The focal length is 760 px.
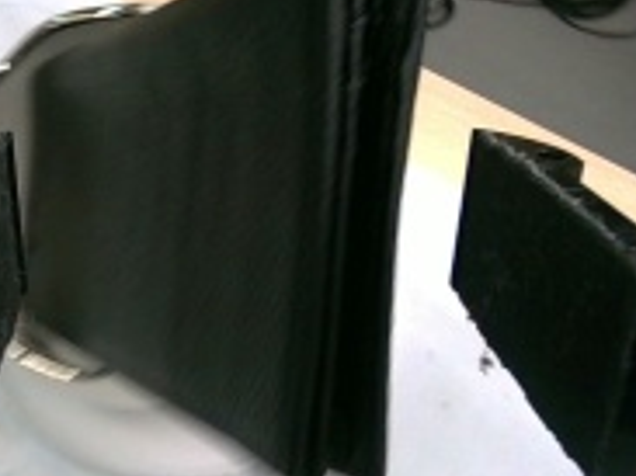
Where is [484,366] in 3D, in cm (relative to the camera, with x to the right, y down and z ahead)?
(6.2, 4.9, 30.8)

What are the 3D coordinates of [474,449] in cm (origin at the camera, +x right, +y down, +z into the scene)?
(5.5, 7.7, 28.9)

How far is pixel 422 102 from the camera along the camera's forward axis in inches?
16.03

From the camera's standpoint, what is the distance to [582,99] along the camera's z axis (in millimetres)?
1328

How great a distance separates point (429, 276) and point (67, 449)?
0.530 feet

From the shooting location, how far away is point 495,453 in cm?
29.0

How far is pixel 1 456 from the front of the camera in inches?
10.34

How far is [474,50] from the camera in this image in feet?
4.482

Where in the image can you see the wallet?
[245, 192]

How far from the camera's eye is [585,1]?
1449 mm

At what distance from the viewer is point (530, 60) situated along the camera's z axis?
4.472 feet

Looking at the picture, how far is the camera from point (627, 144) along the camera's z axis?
1.282m

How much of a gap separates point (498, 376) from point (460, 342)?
0.062 ft
